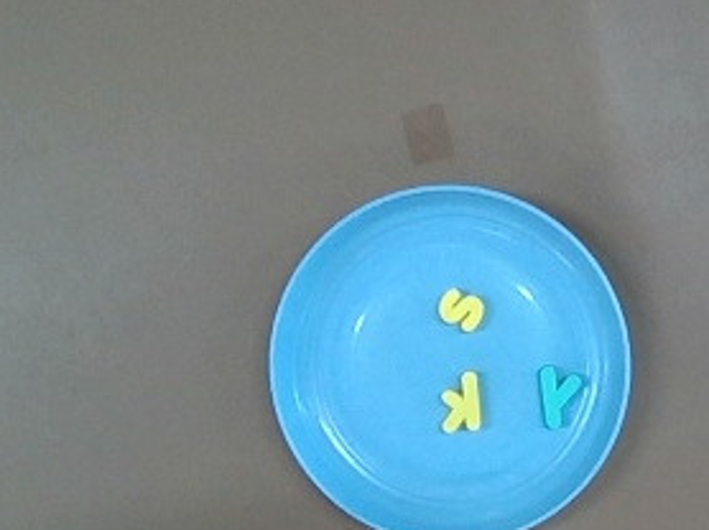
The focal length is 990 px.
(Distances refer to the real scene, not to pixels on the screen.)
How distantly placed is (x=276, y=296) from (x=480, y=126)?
5.91 inches

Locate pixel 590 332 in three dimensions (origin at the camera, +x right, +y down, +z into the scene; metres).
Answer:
(0.130, 0.037, 0.536)

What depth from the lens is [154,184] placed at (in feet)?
1.955

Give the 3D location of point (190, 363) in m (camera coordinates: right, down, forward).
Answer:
(-0.093, 0.058, 0.590)

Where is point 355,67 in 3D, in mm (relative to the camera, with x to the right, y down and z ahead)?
(3, -108, 576)

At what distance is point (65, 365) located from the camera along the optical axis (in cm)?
60.4

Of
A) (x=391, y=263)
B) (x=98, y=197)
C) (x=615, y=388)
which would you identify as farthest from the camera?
(x=98, y=197)

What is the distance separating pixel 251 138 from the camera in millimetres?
586

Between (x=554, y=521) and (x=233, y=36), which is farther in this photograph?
(x=233, y=36)

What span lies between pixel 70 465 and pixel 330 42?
28.7 centimetres

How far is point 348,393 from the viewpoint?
22.18 inches

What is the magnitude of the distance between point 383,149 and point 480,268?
8.6cm

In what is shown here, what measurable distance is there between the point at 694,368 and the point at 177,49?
1.118 ft

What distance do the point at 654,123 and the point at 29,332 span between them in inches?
14.83

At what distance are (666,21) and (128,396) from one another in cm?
37.1

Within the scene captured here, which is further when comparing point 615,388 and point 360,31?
point 360,31

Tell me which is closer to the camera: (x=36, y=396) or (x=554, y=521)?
(x=554, y=521)

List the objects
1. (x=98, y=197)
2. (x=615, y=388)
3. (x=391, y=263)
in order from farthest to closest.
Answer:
(x=98, y=197)
(x=391, y=263)
(x=615, y=388)

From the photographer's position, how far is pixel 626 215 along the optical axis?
544 mm

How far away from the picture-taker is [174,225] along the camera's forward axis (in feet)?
1.946

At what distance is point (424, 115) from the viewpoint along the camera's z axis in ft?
1.862

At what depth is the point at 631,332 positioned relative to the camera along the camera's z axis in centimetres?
54.2

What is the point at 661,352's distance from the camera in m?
0.538
